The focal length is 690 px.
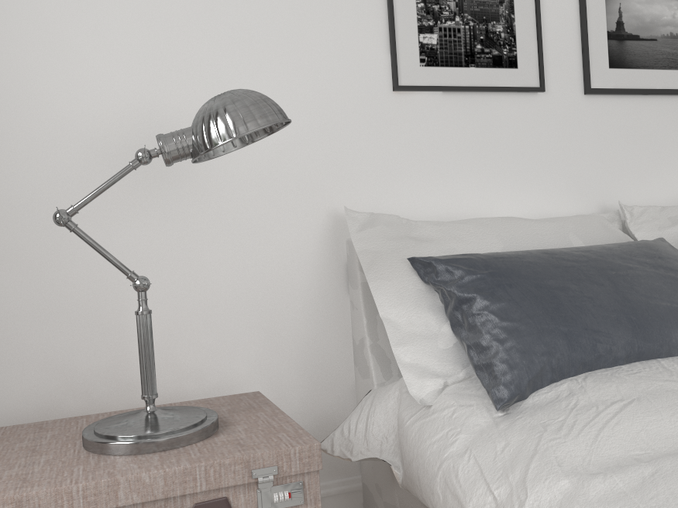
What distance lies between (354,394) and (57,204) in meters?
0.99

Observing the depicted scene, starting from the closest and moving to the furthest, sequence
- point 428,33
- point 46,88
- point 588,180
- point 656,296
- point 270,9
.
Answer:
1. point 656,296
2. point 46,88
3. point 270,9
4. point 428,33
5. point 588,180

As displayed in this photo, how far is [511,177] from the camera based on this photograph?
88.3 inches

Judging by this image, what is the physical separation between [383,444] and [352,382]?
35cm

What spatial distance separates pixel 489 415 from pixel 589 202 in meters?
1.17

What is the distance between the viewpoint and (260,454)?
1233mm

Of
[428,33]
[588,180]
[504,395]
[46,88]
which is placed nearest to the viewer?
[504,395]

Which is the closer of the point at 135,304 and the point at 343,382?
the point at 135,304

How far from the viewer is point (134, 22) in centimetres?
185

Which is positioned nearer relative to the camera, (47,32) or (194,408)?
(194,408)

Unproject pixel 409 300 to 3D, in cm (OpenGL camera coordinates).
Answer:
(18, -12, -173)

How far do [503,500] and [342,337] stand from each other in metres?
0.90

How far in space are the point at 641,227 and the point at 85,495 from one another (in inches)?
72.0

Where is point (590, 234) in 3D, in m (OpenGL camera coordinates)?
(0.74, 0.06, -2.03)

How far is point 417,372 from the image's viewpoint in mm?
1599

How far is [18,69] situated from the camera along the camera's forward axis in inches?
69.0

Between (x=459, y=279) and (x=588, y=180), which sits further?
(x=588, y=180)

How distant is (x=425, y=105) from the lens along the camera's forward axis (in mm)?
2138

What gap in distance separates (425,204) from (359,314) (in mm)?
424

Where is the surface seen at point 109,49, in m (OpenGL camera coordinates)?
(-0.61, 0.55, -1.83)

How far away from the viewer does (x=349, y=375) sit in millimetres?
2056

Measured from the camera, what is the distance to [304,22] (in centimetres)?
201

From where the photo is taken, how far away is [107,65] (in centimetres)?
182
